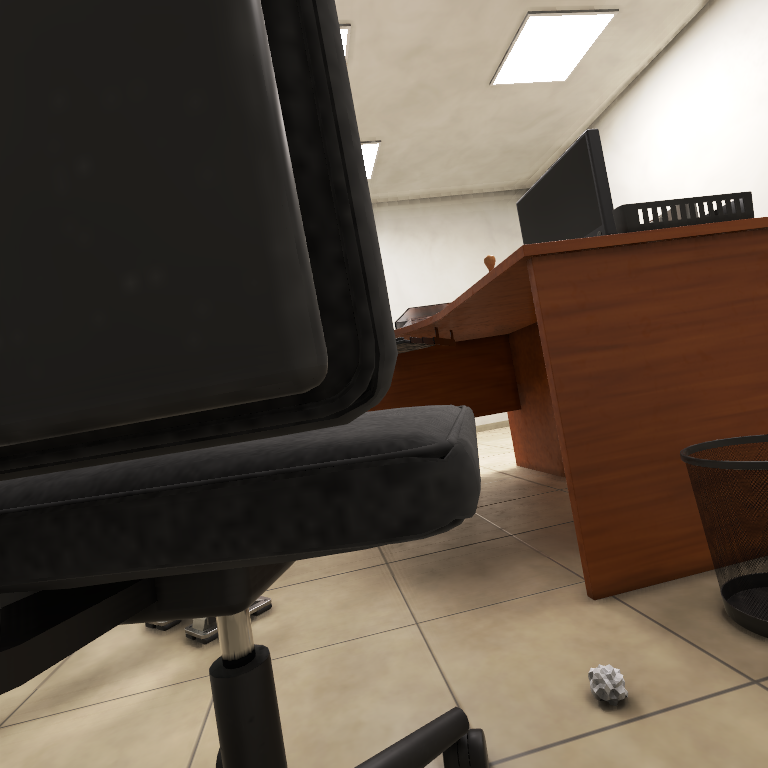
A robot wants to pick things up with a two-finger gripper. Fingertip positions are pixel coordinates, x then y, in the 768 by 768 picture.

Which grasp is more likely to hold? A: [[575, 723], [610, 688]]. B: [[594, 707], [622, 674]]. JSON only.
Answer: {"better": "B", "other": "finger_hits_object"}

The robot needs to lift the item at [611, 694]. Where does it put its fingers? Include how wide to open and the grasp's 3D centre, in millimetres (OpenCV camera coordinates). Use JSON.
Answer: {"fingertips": [[584, 677], [635, 704]], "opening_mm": 81, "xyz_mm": [322, 438, 658]}

